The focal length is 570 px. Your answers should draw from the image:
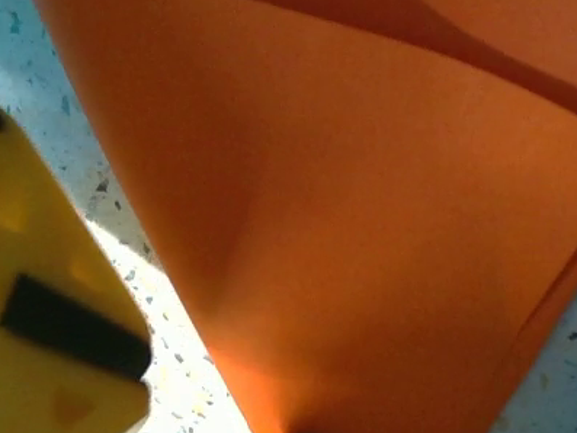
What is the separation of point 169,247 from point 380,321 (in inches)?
1.42

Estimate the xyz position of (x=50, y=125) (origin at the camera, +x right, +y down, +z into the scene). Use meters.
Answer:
(-0.043, -0.016, 0.104)

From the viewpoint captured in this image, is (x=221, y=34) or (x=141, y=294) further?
(x=141, y=294)

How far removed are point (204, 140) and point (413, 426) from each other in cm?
5.0

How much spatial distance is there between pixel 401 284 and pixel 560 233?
2.0 cm

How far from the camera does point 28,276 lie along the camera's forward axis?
64 mm

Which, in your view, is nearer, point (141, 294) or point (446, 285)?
point (446, 285)

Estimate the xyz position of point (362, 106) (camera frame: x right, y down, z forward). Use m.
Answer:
(0.009, -0.013, 0.069)

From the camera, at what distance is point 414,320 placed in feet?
0.238

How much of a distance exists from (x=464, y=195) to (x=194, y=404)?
63 millimetres

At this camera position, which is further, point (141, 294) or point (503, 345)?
point (141, 294)

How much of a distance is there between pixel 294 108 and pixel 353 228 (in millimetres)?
17

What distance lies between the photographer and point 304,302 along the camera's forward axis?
8.0 centimetres

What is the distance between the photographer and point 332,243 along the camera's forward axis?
7.5 cm

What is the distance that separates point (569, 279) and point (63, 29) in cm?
8.0

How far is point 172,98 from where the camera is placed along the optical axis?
83 mm

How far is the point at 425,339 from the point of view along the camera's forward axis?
0.073m

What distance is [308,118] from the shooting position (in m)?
0.072

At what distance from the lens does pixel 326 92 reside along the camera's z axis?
70 mm

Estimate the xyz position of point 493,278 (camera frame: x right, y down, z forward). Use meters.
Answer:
(0.024, 0.007, 0.066)

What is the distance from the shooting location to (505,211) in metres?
0.064
